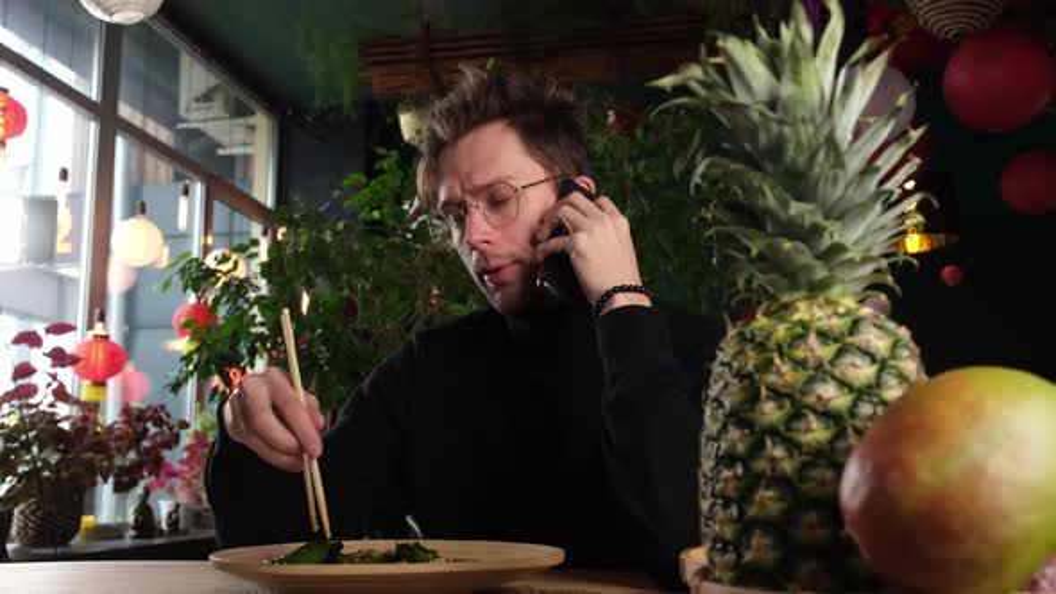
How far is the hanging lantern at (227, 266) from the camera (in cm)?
416.0
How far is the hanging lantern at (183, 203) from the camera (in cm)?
639.5
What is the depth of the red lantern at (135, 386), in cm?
669.5
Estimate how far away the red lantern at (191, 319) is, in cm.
576.6
